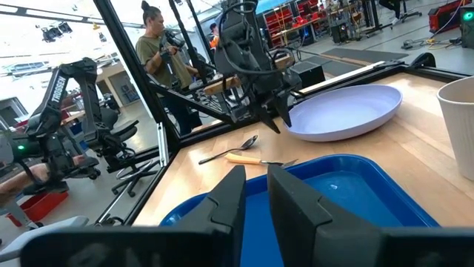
Q1. Tell me the along-axis distance from the gripper's tips to the cup.
A1. 0.200 m

Q2. Based on this wrist cam shot, is the cup left of where the TCP is now?
A2. No

